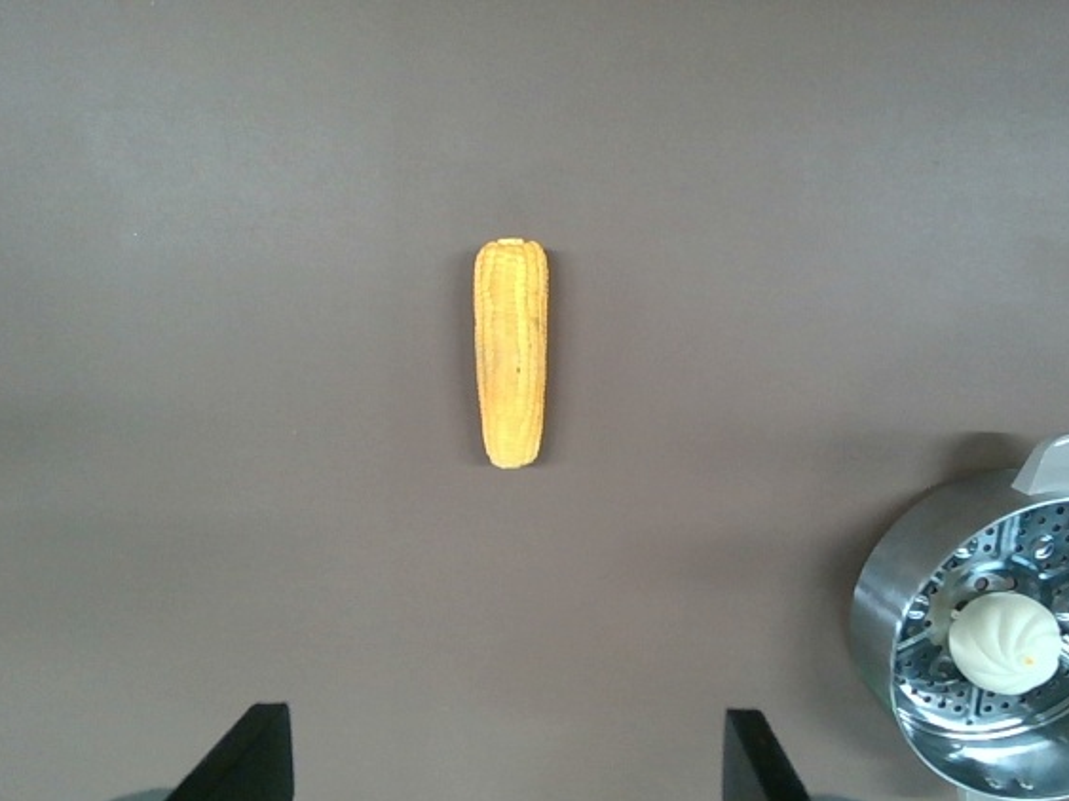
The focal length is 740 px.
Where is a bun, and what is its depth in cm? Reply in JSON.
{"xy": [999, 644], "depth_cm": 55.0}
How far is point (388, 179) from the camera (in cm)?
50.6
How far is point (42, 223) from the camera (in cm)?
51.0
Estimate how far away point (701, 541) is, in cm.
57.4
